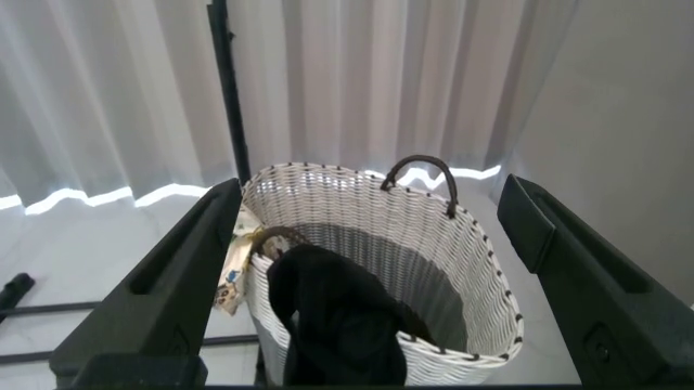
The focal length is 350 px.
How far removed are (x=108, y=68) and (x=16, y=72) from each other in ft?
0.834

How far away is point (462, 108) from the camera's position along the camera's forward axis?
48.95 inches

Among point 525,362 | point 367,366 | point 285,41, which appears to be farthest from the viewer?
point 285,41

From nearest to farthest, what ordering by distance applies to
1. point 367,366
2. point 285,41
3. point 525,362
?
point 367,366, point 525,362, point 285,41

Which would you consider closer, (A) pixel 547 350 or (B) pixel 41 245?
(A) pixel 547 350

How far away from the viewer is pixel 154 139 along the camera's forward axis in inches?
47.31

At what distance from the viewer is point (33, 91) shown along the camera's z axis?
1050mm

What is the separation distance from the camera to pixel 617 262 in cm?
12.6

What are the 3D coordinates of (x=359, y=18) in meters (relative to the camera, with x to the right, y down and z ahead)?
(0.049, -0.524, 1.045)

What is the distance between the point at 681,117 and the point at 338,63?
0.893 meters

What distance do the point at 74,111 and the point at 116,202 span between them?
332mm

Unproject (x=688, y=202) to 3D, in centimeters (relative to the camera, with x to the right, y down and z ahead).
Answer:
(78.1, 2.0, 77.6)

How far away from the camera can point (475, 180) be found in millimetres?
1432

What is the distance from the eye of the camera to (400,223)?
678 millimetres

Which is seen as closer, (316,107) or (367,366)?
(367,366)

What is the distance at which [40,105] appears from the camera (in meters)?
1.073

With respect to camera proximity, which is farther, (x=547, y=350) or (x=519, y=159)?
(x=519, y=159)

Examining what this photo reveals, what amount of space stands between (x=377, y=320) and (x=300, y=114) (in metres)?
0.936

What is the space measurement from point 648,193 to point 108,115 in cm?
155.7

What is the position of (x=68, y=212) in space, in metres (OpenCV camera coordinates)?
(-0.950, 0.068, 1.197)

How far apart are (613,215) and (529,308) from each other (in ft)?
1.117

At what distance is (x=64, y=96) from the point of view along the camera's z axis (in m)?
1.076

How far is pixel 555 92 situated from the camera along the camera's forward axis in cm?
113.7
